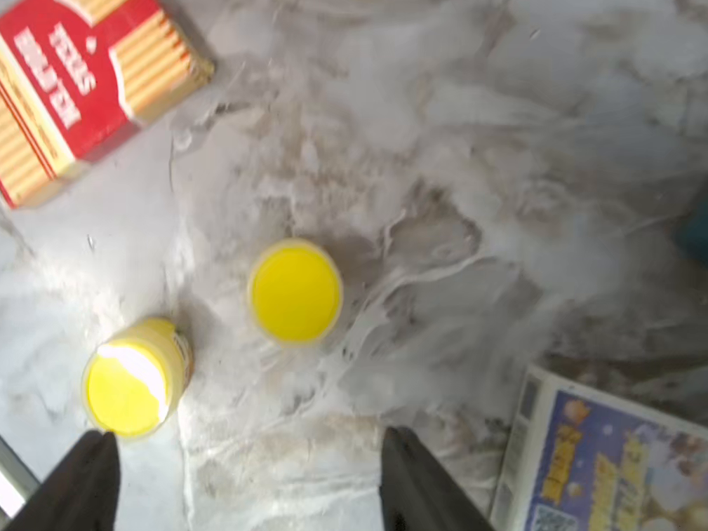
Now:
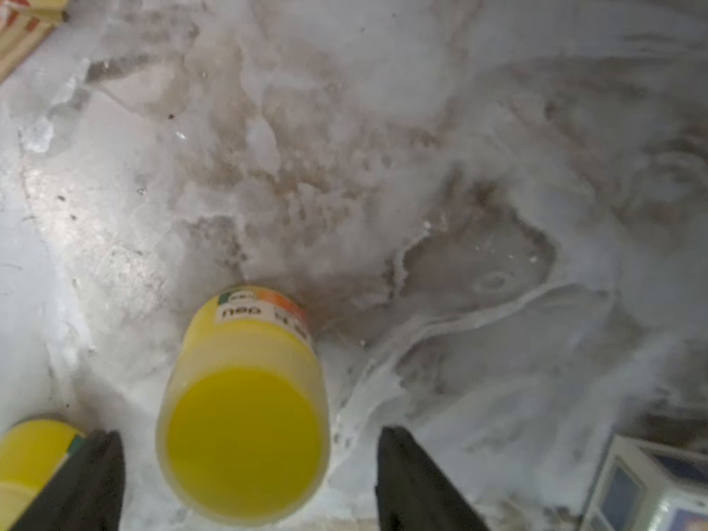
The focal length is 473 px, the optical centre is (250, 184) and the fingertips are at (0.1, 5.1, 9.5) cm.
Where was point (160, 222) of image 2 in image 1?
[246, 196]
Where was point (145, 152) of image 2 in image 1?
[242, 155]
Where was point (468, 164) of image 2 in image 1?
[427, 177]
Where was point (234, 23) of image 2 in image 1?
[299, 90]
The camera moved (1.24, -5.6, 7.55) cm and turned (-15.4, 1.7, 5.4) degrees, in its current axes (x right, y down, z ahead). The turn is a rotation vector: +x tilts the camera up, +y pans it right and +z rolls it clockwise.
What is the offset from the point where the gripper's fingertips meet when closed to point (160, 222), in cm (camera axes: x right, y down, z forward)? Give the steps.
In image 1: (246, 196)
Lens distortion: small
Without the rotation = (246, 196) rotated by (15.4, -1.7, -5.4) degrees = (227, 68)
Parallax in y = 68 − 222 = -154 px
Pixels from centre = 68 − 184 = -116 px
Depth = (focal length × move down − pixels from centre × move ahead) / parallax = (473 × (-5.6) − (-116) × 7.55) / (-154) = (-2648.8 − (-875.8)) / (-154) = -1773 / (-154) = 11.5 cm
Right of the camera = (x − centre x) × depth / focal length = (160 − 250) × 11.5 / 473 = -2.2 cm
Down from the camera = (y − centre y) × depth / focal length = (222 − 184) × 11.5 / 473 = 0.9 cm
Offset = (right, down, depth) − fingertips = (-2.2, 0.9, 11.5) − (0.1, 5.1, 9.5) = (-2.3, -4.2, 2.0) cm
Between the fingers? no
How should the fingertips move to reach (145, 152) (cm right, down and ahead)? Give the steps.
In image 1: (242, 155)
Lens distortion: small
Without the rotation = (242, 155) rotated by (15.4, -1.7, -5.4) degrees = (218, 24)
Parallax in y = 24 − 152 = -128 px
Pixels from centre = 24 − 184 = -160 px
Depth = (focal length × move down − pixels from centre × move ahead) / parallax = (473 × (-5.6) − (-160) × 7.55) / (-128) = (-2648.8 − (-1208)) / (-128) = -1440.8 / (-128) = 11.3 cm
Right of the camera = (x − centre x) × depth / focal length = (145 − 250) × 11.3 / 473 = -2.5 cm
Down from the camera = (y − centre y) × depth / focal length = (152 − 184) × 11.3 / 473 = -0.8 cm
Offset = (right, down, depth) − fingertips = (-2.5, -0.8, 11.3) − (0.1, 5.1, 9.5) = (-2.6, -5.9, 1.8) cm
Between the fingers? no
